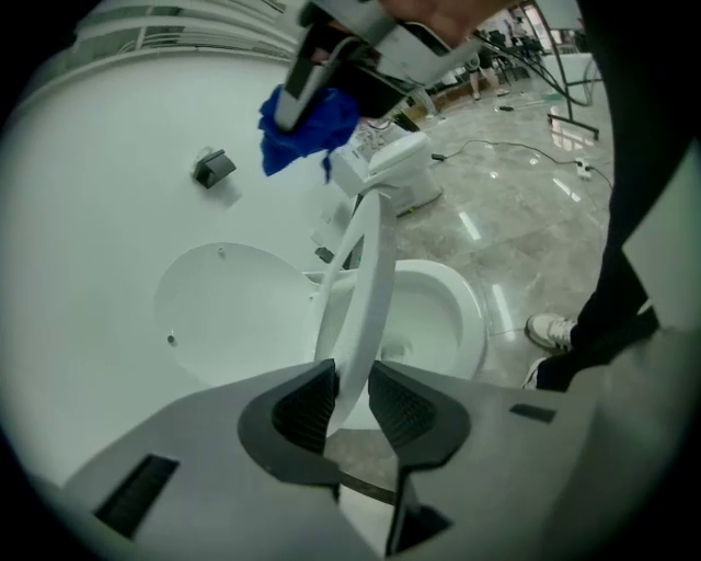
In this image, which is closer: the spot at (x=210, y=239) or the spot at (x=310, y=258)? The spot at (x=210, y=239)
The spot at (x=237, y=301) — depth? 376 mm
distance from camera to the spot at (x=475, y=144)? 1184 mm
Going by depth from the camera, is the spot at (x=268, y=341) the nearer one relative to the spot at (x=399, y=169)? Yes
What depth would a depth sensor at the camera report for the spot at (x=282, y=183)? 991 mm
